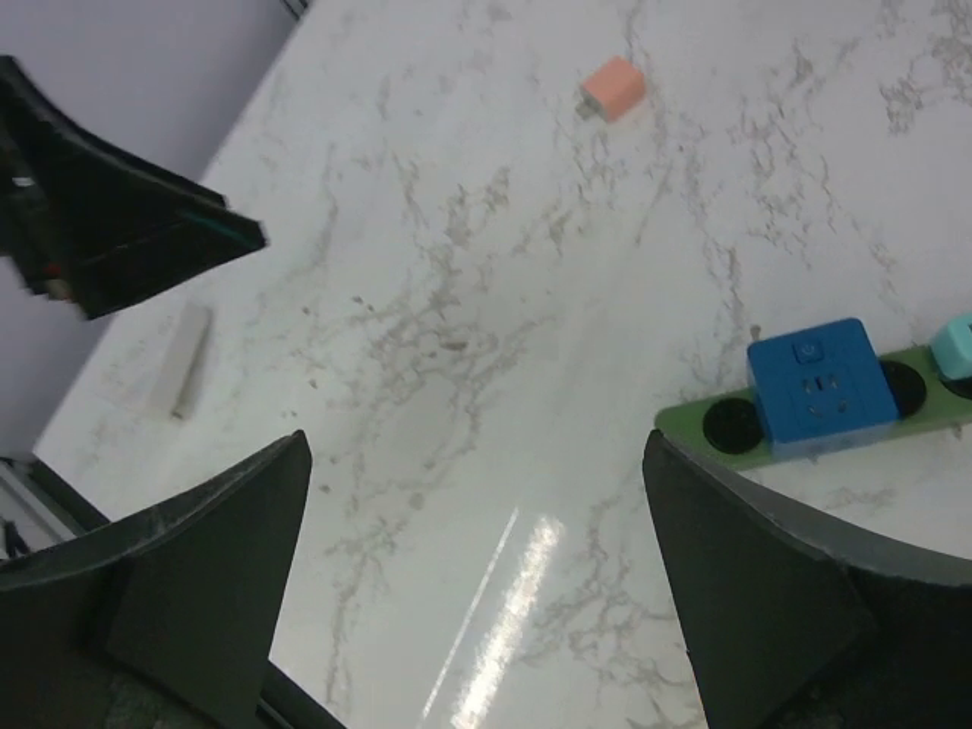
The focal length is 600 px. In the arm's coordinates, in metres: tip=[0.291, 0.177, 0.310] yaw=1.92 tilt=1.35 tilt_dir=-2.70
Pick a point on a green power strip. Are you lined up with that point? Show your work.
Green power strip: pixel (946, 409)
Going straight down, the gripper lands at: (657, 577)
Gap right in the picture ~ 0.178 m
Gap up in the picture ~ 0.078 m
Picture right, in the arm's axes = (cos(yaw), sin(yaw)) = (cos(1.92), sin(1.92)) = (-0.342, 0.940)
Picture up, in the arm's axes = (-sin(yaw), cos(yaw)) = (-0.940, -0.342)
Move = gap right * picture right + gap up * picture up = 0.178 * (-0.342, 0.940) + 0.078 * (-0.940, -0.342) = (-0.134, 0.141) m
Goal = tip + move = (0.291, 0.177) + (-0.134, 0.141) = (0.157, 0.318) m
Distance to move = sqrt((-0.134)**2 + 0.141**2) = 0.195 m
Lined up (within 0.02 m)? 0.195 >= 0.02, so no
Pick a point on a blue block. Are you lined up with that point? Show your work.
Blue block: pixel (825, 398)
Going straight down, the gripper lands at: (657, 577)
Gap right in the picture ~ 0.110 m
Gap up in the picture ~ 0.072 m
Picture right, in the arm's axes = (cos(yaw), sin(yaw)) = (cos(1.92), sin(1.92)) = (-0.342, 0.940)
Picture up, in the arm's axes = (-sin(yaw), cos(yaw)) = (-0.940, -0.342)
Move = gap right * picture right + gap up * picture up = 0.110 * (-0.342, 0.940) + 0.072 * (-0.940, -0.342) = (-0.105, 0.079) m
Goal = tip + move = (0.291, 0.177) + (-0.105, 0.079) = (0.186, 0.256) m
Distance to move = sqrt((-0.105)**2 + 0.079**2) = 0.131 m
Lined up (within 0.02 m)? 0.131 >= 0.02, so no
